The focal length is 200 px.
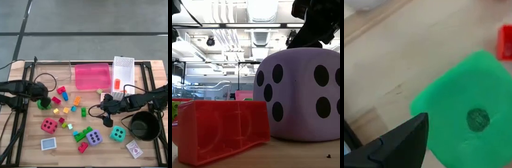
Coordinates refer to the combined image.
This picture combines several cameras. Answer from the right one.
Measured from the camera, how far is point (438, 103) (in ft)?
0.45

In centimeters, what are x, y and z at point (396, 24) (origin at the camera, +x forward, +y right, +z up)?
(21.8, -3.1, 6.2)

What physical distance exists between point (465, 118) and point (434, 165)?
112 mm

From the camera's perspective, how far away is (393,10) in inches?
8.57

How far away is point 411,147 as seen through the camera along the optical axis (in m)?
0.08

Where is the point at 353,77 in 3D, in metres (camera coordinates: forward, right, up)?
(0.230, -0.078, 0.007)

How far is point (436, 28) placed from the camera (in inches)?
8.34

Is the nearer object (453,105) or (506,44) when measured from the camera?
(453,105)

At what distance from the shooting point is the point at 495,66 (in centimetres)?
13.4

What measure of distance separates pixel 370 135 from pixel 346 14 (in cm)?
13.1

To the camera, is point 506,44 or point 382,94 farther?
point 382,94

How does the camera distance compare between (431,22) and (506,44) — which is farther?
(431,22)

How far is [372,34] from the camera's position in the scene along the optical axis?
0.22 m

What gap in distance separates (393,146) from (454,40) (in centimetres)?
16.0

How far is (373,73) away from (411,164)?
0.518 ft

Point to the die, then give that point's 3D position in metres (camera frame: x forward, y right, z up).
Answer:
(476,120), at (0.134, 0.033, -0.025)

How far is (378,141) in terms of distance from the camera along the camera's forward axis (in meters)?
0.08

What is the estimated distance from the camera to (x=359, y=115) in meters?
0.23
